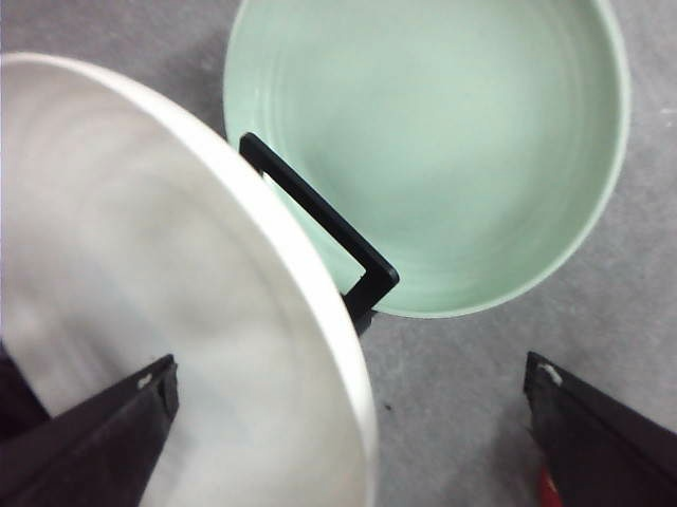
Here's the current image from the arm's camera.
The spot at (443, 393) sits 11.8 inches from the camera.
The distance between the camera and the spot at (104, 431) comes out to 3.5 inches.
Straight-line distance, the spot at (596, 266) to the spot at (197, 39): 13.2 inches.
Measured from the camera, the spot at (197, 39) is 13.8 inches away.
